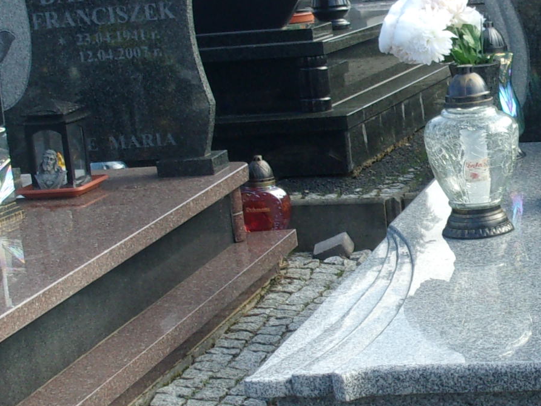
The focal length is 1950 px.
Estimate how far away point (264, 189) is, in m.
6.179
